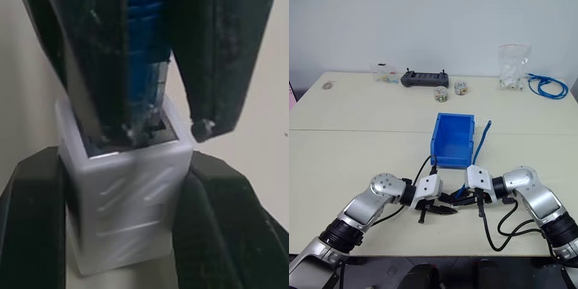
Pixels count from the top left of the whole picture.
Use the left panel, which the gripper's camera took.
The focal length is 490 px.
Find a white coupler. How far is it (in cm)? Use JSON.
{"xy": [125, 197], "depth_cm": 8.4}
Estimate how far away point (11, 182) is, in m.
0.079
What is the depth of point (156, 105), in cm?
7.9
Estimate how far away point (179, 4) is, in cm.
6.2
